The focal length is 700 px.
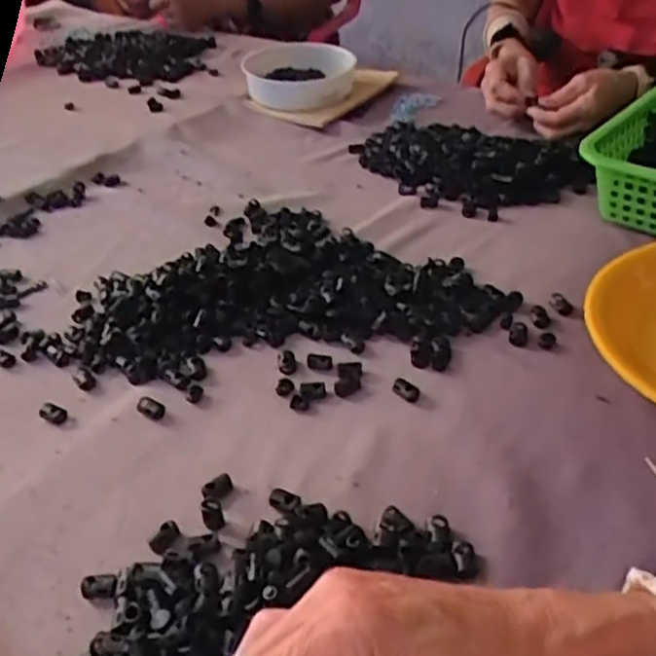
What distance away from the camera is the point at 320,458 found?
486mm

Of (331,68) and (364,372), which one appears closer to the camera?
(364,372)

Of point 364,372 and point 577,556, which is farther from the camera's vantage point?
point 364,372

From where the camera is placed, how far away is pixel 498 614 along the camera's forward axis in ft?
0.798

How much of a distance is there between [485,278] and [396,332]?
0.125 m

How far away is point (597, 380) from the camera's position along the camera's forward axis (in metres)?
0.533

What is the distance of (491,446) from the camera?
0.485m

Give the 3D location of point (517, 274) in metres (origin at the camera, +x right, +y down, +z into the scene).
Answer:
(0.180, -0.051, 0.669)

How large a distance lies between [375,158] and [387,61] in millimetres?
1433

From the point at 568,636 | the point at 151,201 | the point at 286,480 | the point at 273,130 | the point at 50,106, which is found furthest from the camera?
the point at 50,106

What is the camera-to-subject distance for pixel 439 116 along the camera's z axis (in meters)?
0.937

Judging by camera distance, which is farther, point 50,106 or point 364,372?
point 50,106

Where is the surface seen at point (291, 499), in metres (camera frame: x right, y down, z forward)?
(-0.024, 0.111, 0.454)

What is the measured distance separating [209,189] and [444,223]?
0.280 metres

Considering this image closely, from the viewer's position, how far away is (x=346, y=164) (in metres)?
0.859

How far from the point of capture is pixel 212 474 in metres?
0.483

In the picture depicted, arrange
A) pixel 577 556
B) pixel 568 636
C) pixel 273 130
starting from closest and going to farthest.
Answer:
pixel 568 636, pixel 577 556, pixel 273 130

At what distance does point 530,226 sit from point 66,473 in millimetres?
504

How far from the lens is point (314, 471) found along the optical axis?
18.86 inches

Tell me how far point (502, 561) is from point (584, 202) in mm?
466

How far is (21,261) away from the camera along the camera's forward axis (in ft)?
2.387

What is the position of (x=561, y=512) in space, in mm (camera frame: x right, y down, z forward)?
(146, 115, 438)

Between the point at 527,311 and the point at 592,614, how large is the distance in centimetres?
37.2
